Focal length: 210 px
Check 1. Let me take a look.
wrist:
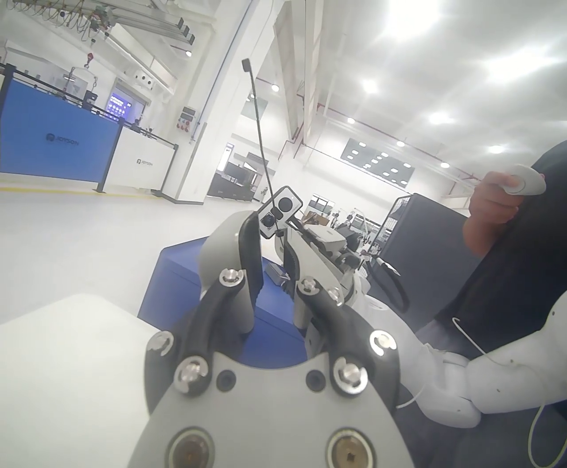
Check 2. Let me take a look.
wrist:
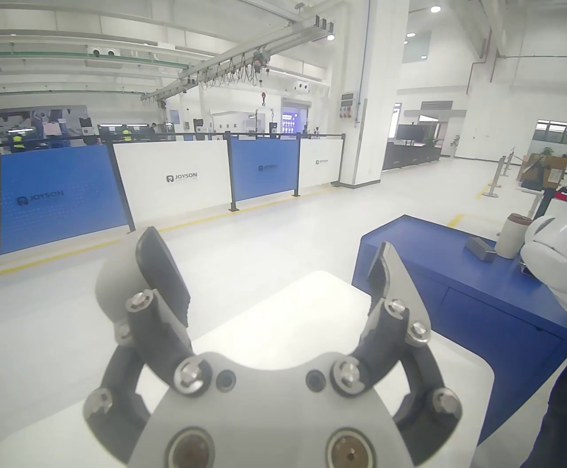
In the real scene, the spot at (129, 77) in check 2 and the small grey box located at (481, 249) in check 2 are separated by 6.98 m, point to point.
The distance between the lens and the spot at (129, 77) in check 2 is 4.77 m.
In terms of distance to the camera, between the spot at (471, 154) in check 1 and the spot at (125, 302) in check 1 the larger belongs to the spot at (471, 154) in check 1.
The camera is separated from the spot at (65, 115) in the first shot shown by 2.26 m.
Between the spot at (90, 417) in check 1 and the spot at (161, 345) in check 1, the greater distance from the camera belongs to the spot at (90, 417) in check 1.
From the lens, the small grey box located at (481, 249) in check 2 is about 0.72 m away.
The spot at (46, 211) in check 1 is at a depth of 1.98 m.
